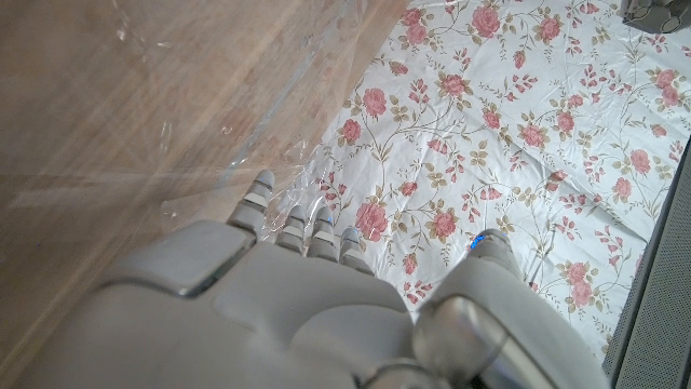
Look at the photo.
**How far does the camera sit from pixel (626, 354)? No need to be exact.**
1.06 m

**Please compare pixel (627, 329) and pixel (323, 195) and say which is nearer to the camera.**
Pixel (323, 195)

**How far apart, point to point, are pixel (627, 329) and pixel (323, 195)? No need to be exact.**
1.54 m

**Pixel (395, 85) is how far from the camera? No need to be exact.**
0.61 m

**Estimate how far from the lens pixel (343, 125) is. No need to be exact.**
0.59 m

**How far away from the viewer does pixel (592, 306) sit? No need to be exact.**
0.60 m

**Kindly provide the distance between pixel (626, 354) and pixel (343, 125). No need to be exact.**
1.55 m

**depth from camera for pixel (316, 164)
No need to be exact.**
0.57 m

